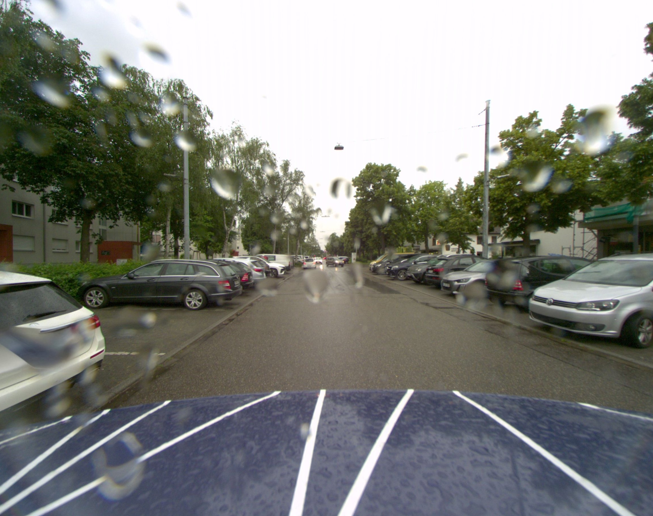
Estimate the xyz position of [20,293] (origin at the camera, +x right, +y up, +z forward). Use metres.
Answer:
(-3.05, -0.36, 2.53)

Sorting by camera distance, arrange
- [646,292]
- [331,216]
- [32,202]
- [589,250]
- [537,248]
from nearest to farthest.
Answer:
[646,292] → [32,202] → [589,250] → [537,248] → [331,216]

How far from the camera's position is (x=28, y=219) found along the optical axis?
20663 mm

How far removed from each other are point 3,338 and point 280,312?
19.7ft

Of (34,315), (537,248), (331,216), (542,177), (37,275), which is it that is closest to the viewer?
(34,315)

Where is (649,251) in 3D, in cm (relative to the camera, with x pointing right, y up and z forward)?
(2095, 41, 1709)

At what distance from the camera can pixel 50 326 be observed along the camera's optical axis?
254 centimetres

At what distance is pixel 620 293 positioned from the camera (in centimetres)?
465

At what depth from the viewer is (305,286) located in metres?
15.0

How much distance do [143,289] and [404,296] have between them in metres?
9.47

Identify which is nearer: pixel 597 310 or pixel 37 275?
pixel 597 310

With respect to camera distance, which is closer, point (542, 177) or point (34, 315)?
point (34, 315)

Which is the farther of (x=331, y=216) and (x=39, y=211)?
(x=331, y=216)

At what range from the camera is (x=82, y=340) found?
2670 mm

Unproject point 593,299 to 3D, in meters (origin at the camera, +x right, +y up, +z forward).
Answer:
(4.85, -0.76, 4.77)

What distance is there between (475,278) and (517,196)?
1128cm

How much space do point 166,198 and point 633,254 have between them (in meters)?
31.0

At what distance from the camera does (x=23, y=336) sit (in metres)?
2.17

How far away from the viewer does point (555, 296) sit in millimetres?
5497

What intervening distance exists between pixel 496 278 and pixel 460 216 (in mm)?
21666

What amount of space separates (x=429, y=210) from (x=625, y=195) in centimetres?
2315

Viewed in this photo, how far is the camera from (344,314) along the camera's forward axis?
7.42m

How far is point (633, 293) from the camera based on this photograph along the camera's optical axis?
4.70m
